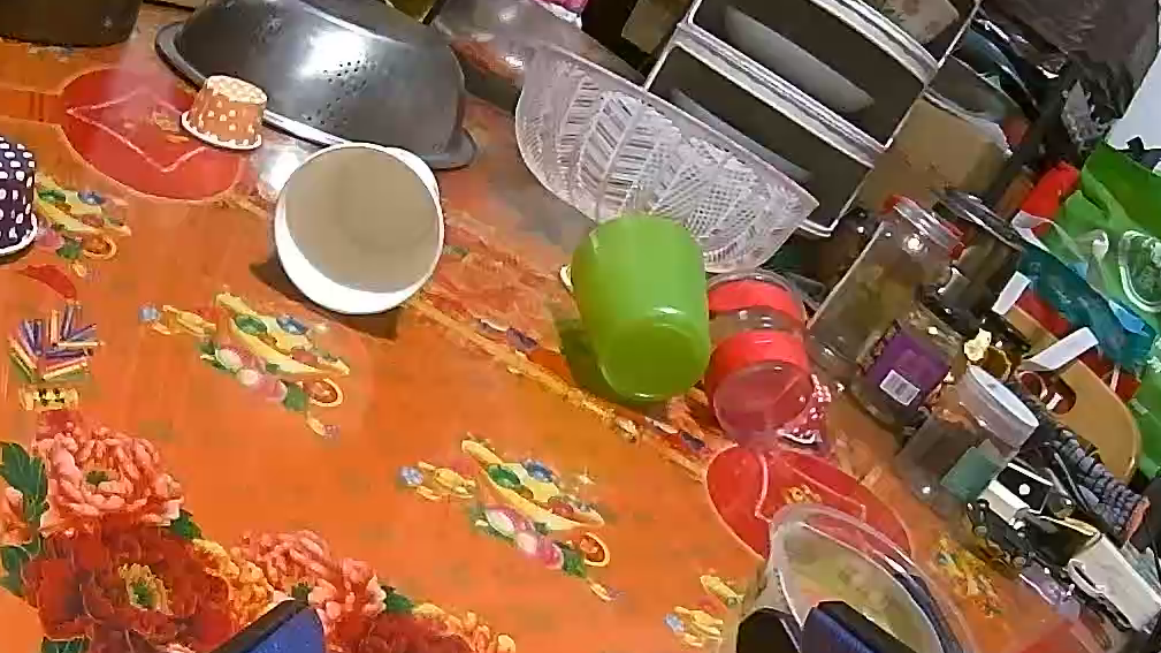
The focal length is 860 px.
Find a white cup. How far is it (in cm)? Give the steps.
Pixel: (356, 228)
Endpoints: (357, 144), (357, 316)
Size in pixels = 316 - 144 = 172 px
Physical size ~ 7.1 cm
Distance from the camera = focal length * physical size / size in pixels = 860 * 7.1 / 172 = 35.5 cm
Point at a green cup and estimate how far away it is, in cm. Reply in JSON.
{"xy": [642, 306], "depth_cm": 39.5}
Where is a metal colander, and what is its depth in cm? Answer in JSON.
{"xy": [330, 66], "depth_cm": 50.1}
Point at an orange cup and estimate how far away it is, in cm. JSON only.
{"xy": [224, 109], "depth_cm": 41.4}
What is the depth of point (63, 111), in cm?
37.4
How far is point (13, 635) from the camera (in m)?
0.168
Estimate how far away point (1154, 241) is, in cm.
92.0
